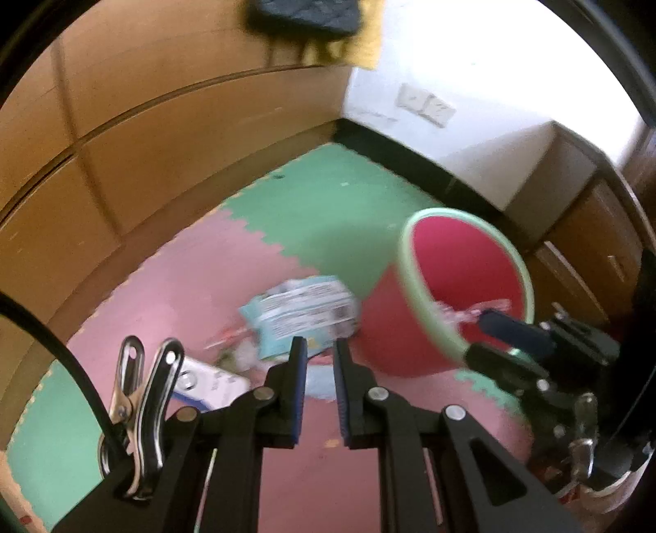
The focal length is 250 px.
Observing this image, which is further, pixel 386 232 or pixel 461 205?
pixel 461 205

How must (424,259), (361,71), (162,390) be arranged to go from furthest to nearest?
(361,71), (424,259), (162,390)

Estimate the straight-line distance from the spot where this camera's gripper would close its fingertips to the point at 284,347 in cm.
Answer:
28.5

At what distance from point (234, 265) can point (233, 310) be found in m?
0.105

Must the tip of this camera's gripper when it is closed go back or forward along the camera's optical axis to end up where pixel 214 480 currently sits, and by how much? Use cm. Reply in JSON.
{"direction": "back", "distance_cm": 8.8}

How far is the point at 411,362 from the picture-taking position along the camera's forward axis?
0.328 m

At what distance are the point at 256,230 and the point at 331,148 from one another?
49.7cm

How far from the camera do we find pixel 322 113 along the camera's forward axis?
646 mm

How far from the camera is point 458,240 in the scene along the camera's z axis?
0.364 m

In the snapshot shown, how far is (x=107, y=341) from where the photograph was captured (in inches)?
14.36

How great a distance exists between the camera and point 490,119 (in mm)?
488

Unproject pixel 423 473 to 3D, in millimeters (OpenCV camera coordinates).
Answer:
(26, 47, 45)

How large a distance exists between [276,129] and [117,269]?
0.498 metres

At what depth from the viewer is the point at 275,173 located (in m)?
0.693

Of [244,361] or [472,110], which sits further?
[472,110]

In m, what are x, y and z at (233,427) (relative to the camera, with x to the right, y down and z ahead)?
(-0.025, 0.042, 0.061)

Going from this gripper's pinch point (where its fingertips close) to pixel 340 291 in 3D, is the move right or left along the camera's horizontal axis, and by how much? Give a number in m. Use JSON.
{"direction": "right", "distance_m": 0.040}

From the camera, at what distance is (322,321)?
43.6 centimetres

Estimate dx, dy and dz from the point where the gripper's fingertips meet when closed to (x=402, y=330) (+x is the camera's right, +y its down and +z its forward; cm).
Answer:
(10.4, 2.5, 16.9)

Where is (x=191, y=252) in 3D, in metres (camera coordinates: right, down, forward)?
(-0.284, -0.067, 0.507)

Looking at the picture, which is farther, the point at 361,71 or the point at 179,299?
the point at 361,71

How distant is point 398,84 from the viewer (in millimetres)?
579

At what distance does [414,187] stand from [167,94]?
0.791 meters

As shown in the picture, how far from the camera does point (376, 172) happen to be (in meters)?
0.796

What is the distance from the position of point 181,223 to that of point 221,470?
0.584 m

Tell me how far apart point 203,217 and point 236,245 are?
0.134 meters

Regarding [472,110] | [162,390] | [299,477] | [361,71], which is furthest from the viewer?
[361,71]
